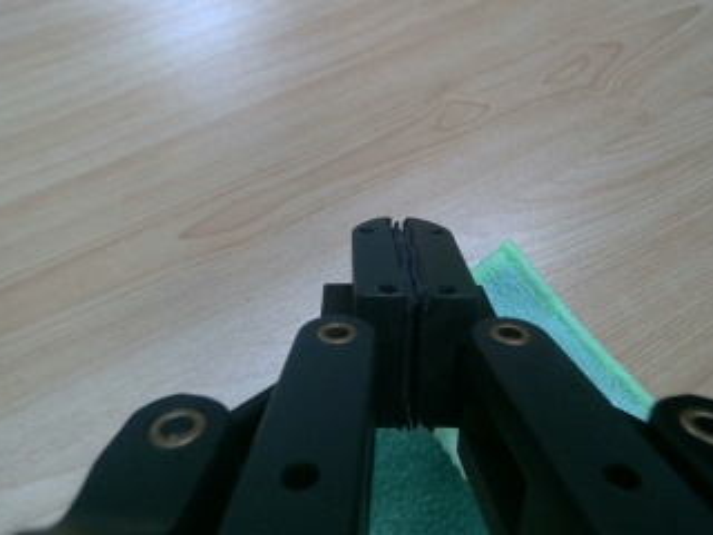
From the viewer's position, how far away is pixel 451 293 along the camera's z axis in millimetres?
90

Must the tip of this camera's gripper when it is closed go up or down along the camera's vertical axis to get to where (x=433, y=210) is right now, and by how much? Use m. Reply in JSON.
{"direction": "up", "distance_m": 0.020}

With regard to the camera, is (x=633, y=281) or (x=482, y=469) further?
(x=633, y=281)

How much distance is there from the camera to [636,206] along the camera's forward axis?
22.0 cm

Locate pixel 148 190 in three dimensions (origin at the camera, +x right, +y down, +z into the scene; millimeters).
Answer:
(-86, -32, 200)

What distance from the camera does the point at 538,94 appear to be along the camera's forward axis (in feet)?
0.801

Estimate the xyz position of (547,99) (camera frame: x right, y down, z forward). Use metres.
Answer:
(0.097, -0.086, 0.243)

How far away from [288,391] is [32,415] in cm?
14.2

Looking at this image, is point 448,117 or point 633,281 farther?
point 448,117

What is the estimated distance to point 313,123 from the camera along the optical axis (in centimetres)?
22.3

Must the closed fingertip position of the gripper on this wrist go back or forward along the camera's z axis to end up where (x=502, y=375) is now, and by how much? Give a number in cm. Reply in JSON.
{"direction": "back", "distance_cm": 4.0}

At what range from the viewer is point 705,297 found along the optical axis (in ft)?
0.666

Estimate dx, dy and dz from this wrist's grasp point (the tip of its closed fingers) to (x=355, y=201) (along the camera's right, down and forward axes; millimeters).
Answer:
(-7, -23, 99)

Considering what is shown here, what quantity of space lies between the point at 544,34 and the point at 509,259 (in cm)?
14.7

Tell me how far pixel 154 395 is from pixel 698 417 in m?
0.157

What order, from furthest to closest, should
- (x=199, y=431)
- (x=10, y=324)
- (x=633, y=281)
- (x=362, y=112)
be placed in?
(x=362, y=112) > (x=633, y=281) > (x=10, y=324) > (x=199, y=431)

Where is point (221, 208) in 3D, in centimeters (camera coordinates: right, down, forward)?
(-5.5, -2.4, 20.0)

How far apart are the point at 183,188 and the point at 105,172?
0.033 m

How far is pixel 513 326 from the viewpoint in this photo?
0.080 metres

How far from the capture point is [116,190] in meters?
0.199

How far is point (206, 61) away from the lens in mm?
233

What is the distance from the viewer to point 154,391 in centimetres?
16.8

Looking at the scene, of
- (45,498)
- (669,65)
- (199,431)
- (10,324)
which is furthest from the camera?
(669,65)

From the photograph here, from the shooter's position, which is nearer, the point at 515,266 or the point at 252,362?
the point at 252,362

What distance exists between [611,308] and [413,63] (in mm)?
151

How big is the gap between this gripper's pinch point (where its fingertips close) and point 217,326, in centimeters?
9.6

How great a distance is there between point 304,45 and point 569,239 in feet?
0.521
